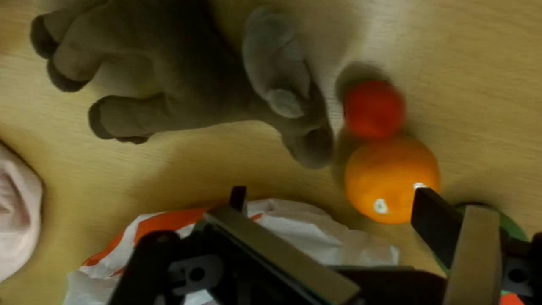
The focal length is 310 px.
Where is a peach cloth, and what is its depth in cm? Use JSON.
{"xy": [17, 212], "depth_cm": 31.8}
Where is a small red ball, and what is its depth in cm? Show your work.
Pixel: (374, 111)
Edges: (344, 112), (405, 107)
Span in pixels = √((405 − 344)² + (112 − 107)²) = 61 px
True span ≈ 4.4 cm
Distance = focal length × true span / span in pixels = 310 × 4.4 / 61 = 22.4 cm
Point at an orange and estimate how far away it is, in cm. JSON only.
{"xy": [389, 180], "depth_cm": 23.5}
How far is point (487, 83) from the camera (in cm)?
24.5
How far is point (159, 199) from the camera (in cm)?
33.5
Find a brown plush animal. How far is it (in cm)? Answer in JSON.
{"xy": [190, 84], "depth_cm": 20.2}
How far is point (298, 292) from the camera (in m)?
0.076
